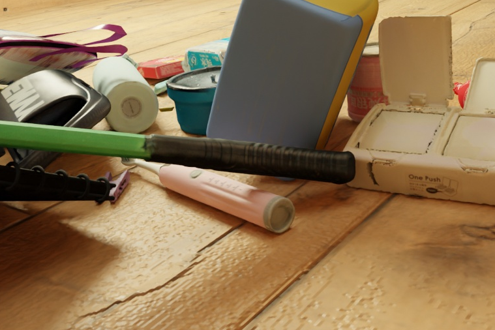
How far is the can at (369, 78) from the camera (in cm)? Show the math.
Edge pixels: (377, 43), (356, 122)
Physical size parallel to the image plane ≈ 8.8 cm
Apparent size = √((377 - 356)² + (122 - 43)²) = 82 px
Focal length ≈ 600 px
Distance from the camera = focal length · physical size / apparent size = 600 · 8.8 / 82 = 64.4 cm
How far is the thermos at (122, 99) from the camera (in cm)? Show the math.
Edge pixels: (122, 56), (122, 132)
Physical size parallel to the image plane ≈ 10.0 cm
Apparent size = 132 - 56 = 76 px
Distance from the camera = focal length · physical size / apparent size = 600 · 10.0 / 76 = 78.9 cm
